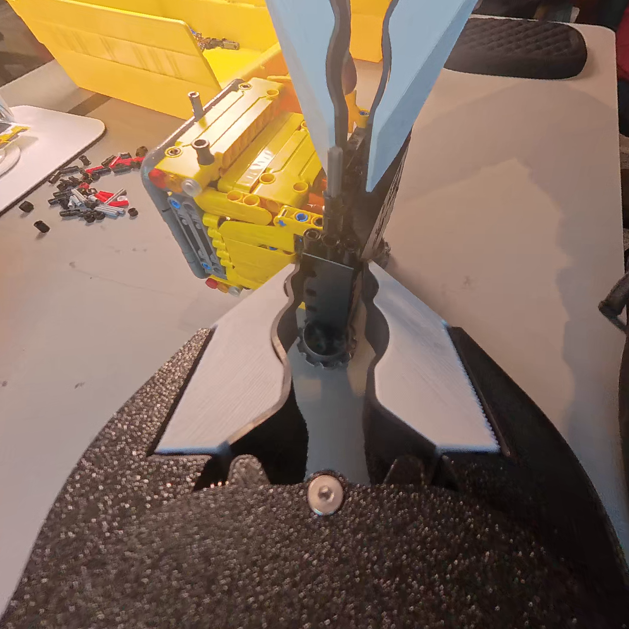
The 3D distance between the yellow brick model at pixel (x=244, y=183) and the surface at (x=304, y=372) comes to 11.9 centimeters.
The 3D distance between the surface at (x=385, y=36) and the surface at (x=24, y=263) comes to 32.4 centimeters.
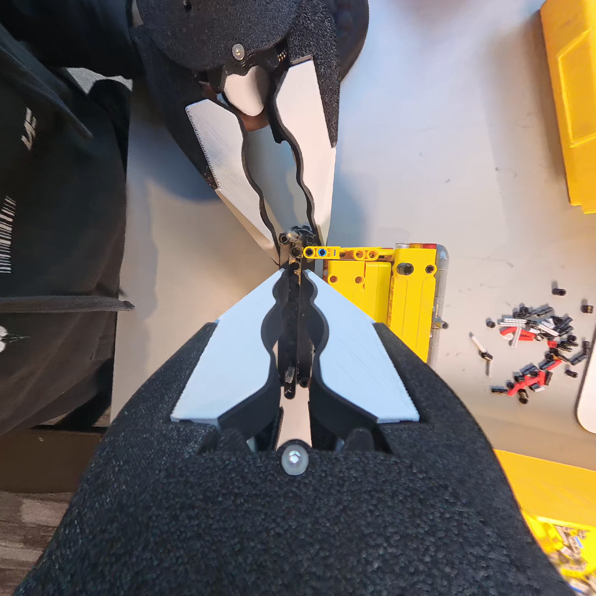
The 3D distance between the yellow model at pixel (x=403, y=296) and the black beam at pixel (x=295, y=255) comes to 7.1 centimeters.
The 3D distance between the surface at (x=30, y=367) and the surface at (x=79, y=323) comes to 4.8 centimeters.
